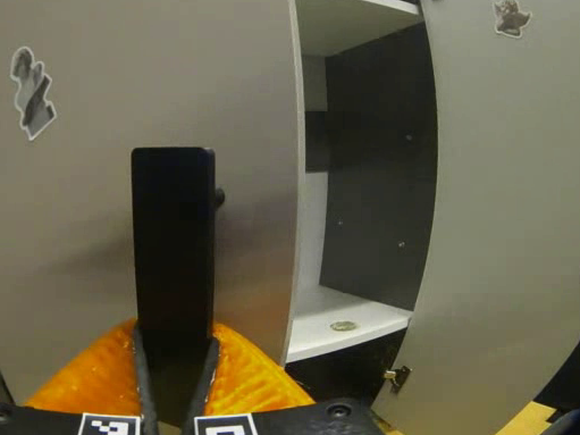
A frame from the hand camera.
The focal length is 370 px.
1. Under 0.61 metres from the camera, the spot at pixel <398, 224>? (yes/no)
yes
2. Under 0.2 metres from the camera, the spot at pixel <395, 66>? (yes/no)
no
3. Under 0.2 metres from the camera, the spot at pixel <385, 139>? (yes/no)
no
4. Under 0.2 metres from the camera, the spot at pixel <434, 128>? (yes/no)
no
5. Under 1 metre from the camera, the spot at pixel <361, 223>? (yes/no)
yes
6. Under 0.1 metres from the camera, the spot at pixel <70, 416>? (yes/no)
yes
